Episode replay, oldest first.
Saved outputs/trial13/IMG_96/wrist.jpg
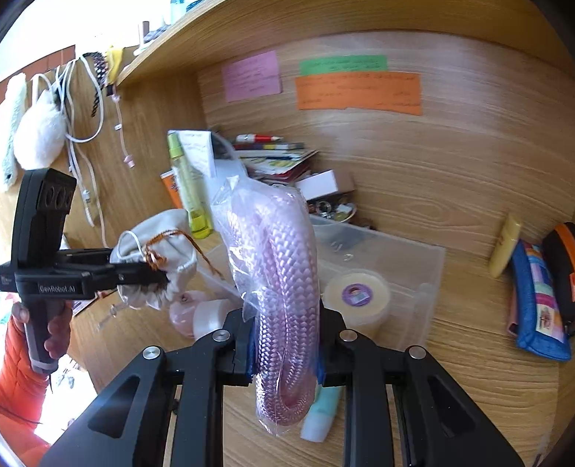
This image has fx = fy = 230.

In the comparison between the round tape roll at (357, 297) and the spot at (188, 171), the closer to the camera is the round tape roll at (357, 297).
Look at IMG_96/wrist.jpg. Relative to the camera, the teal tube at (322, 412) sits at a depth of 0.16 metres.
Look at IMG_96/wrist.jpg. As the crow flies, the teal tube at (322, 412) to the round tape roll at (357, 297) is 0.11 metres.
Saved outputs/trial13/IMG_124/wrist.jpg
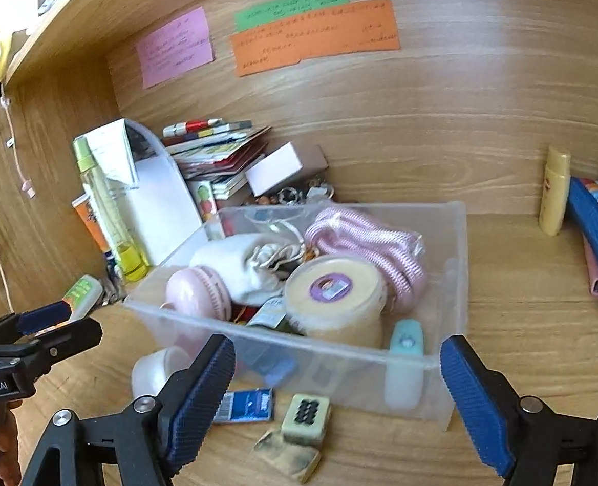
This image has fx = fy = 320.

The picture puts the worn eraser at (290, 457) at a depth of 0.16 metres.
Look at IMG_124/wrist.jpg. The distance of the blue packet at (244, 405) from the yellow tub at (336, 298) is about 0.11 metres.
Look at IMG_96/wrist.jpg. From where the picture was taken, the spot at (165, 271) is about 0.17 metres away.
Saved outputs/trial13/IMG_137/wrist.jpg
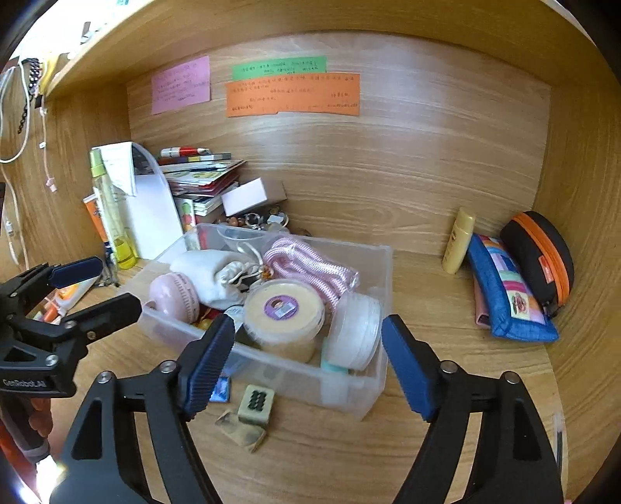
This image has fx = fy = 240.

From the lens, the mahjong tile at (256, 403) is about 0.17 metres away.
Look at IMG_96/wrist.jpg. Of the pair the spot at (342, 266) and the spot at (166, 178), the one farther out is the spot at (166, 178).
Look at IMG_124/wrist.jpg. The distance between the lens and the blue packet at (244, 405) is 0.21 metres.
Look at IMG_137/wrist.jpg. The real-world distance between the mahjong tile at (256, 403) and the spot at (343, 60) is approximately 0.41 metres.
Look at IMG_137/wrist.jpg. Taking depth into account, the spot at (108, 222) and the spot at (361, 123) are 0.43 metres apart.
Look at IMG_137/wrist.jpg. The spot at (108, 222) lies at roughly 0.29 metres from the camera.
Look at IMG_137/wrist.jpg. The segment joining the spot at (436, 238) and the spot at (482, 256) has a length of 0.10 metres.
